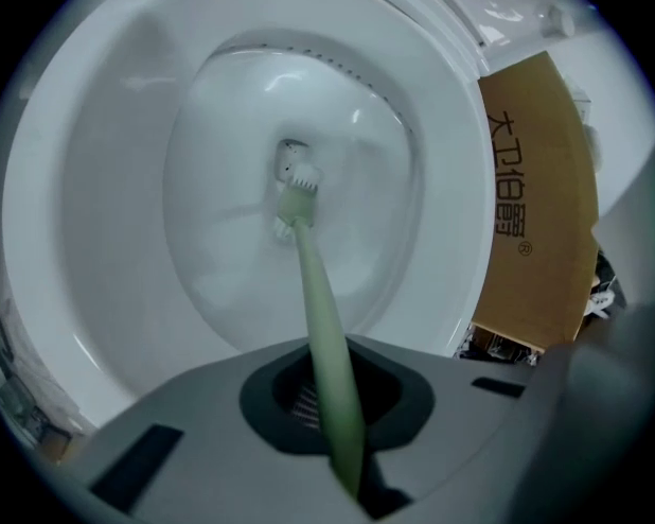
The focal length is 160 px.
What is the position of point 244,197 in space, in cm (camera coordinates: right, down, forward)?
(-13.9, -10.7, 23.8)

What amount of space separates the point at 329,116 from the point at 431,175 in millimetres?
194

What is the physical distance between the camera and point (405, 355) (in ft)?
0.231

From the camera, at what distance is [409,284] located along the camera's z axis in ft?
0.552

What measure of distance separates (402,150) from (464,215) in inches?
6.52

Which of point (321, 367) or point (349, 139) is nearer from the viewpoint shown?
point (321, 367)

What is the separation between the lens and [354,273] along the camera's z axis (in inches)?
10.45

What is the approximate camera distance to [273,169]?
0.281 meters

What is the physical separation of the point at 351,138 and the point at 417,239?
0.210 metres

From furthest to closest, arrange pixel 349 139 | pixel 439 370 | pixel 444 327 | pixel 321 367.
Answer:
1. pixel 349 139
2. pixel 444 327
3. pixel 321 367
4. pixel 439 370

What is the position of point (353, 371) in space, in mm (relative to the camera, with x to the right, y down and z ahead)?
(15, 63, 80)

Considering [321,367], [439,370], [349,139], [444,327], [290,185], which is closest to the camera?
[439,370]

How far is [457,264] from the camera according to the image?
0.436ft

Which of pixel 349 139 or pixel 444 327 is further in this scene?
pixel 349 139

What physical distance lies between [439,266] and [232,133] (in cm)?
32.9

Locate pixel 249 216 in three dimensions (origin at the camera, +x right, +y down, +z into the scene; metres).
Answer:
(-0.132, -0.076, 0.250)

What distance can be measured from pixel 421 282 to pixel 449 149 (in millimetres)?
166

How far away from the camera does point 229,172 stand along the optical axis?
0.208 m

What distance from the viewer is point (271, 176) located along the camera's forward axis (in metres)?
0.276

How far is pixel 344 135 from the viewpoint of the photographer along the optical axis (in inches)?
9.34

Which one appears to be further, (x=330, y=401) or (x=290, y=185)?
(x=290, y=185)

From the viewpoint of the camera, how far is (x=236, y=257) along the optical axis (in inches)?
9.59

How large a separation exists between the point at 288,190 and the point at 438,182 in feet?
0.639
